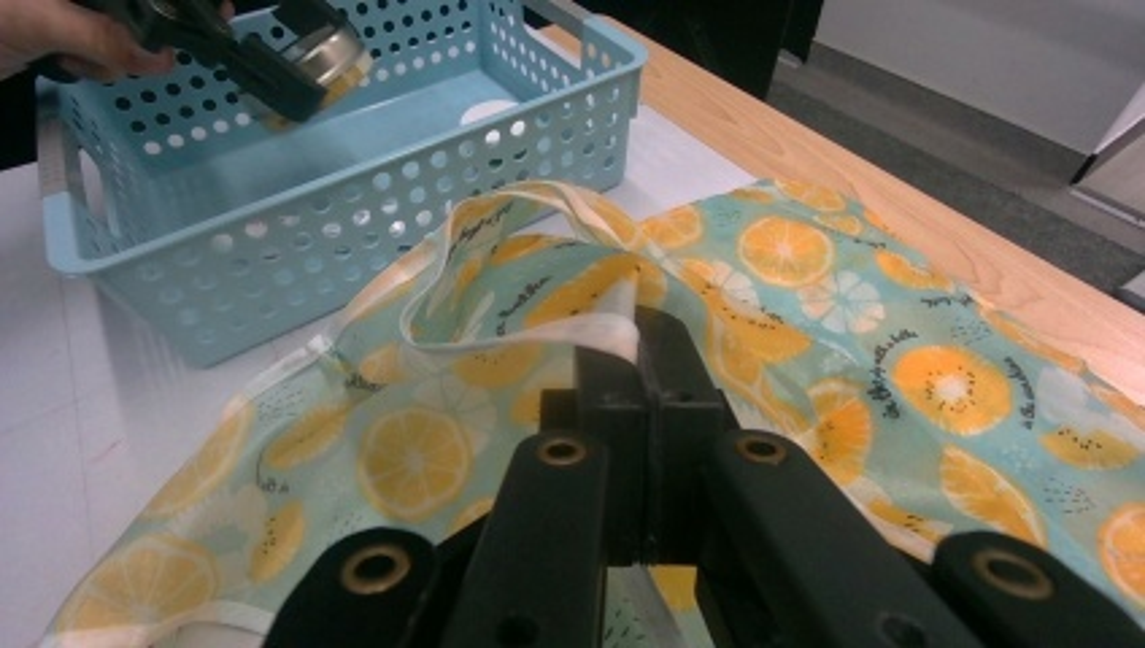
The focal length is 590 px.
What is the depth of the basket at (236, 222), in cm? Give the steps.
Actual span ≈ 28.3 cm
Opposite edges: (45, 246), (639, 81)
Span in pixels = √((639 − 45)² + (246 − 81)²) = 616 px
Depth = focal length × actual span ÷ span in pixels = 590 × 28.3 ÷ 616 = 27.1 cm
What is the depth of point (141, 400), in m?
0.286
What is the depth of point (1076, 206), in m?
1.291
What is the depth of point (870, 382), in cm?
26.7
